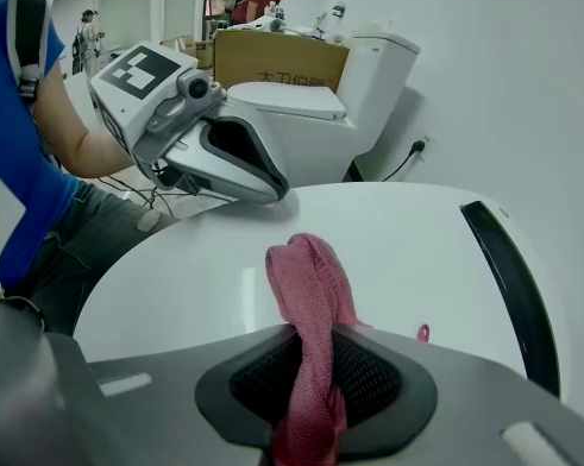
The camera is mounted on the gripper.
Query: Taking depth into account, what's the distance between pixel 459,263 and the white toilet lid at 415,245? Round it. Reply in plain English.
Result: Estimated: 6 centimetres.
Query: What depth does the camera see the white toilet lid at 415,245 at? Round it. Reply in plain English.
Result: Looks like 16 centimetres.
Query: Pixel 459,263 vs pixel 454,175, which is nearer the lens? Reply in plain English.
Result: Pixel 459,263 is in front.
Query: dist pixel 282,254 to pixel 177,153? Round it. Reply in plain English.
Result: I get 12 centimetres.
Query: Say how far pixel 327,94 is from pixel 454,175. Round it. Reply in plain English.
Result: That's roughly 58 centimetres.
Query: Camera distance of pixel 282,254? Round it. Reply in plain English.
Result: That's 12 centimetres.
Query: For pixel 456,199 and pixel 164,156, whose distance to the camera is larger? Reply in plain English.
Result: My answer is pixel 456,199.
